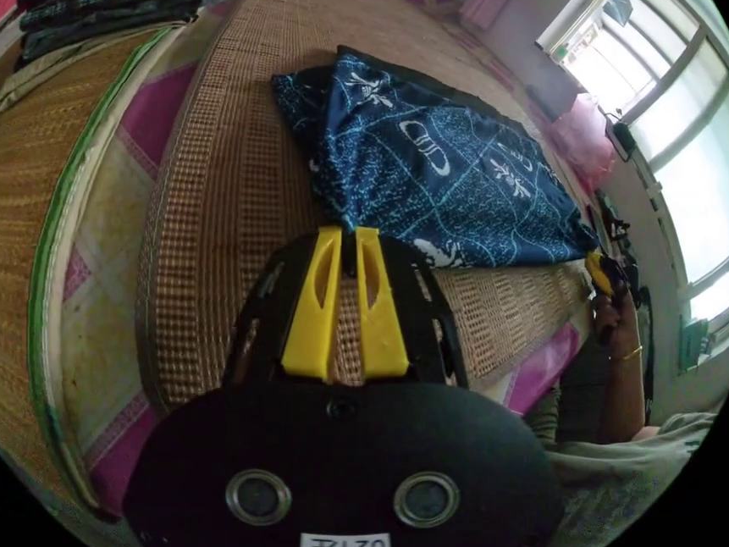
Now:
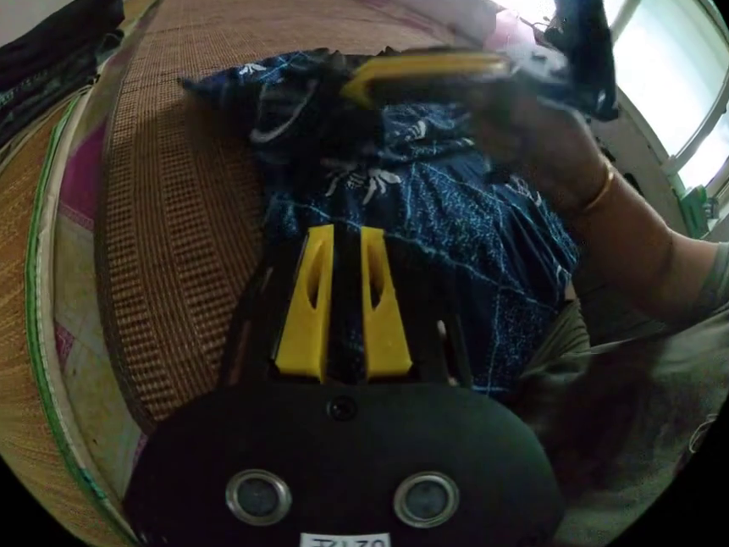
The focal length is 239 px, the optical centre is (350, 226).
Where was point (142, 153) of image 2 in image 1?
[227, 120]
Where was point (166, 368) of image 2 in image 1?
[199, 354]
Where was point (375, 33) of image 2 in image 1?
[465, 76]
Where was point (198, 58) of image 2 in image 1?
[301, 42]
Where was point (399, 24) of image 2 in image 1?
[485, 73]
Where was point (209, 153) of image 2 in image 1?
[298, 148]
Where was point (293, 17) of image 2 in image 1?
[394, 32]
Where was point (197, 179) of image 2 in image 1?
[281, 170]
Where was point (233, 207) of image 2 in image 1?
[312, 213]
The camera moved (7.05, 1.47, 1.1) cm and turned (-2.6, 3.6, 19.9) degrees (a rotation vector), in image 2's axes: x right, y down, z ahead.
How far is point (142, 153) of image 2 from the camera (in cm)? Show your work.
Same point in image 1: (227, 120)
Lens distortion: too large to triangulate
Depth by eye: about 25.6 cm
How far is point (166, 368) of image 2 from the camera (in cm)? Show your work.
Same point in image 1: (199, 354)
Lens distortion: too large to triangulate
Depth by eye: about 15.8 cm
